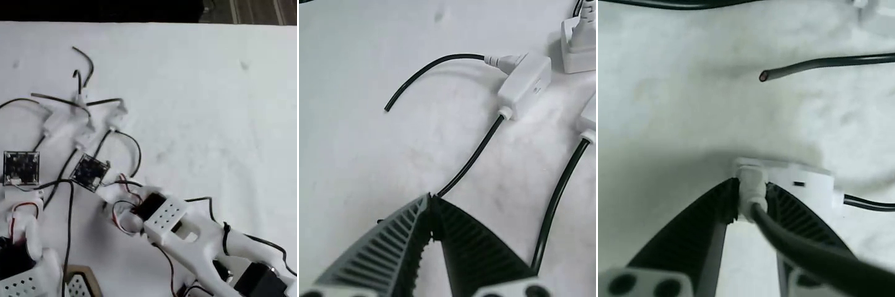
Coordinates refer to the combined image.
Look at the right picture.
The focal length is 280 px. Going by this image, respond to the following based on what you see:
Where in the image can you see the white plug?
(746,180)

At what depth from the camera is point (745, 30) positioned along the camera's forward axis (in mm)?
130

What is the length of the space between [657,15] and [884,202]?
0.140 m

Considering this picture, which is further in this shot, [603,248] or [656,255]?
[603,248]

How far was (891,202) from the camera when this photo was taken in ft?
0.461

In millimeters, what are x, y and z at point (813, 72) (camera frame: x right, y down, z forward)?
(32, -37, 134)

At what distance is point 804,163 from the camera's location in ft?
0.447

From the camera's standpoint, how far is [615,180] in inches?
5.14

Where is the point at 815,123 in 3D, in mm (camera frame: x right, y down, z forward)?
(33, -12, 135)

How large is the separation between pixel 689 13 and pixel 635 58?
32 mm

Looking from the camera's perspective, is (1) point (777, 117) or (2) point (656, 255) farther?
(1) point (777, 117)

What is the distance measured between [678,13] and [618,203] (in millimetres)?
90

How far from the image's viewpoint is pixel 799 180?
0.135 m

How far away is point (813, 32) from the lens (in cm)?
13.3

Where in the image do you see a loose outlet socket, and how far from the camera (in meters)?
(807, 185), 0.136 meters

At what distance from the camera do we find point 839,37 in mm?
134

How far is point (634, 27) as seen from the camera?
0.127 m

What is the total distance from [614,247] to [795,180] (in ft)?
0.292

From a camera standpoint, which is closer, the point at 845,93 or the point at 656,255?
the point at 656,255
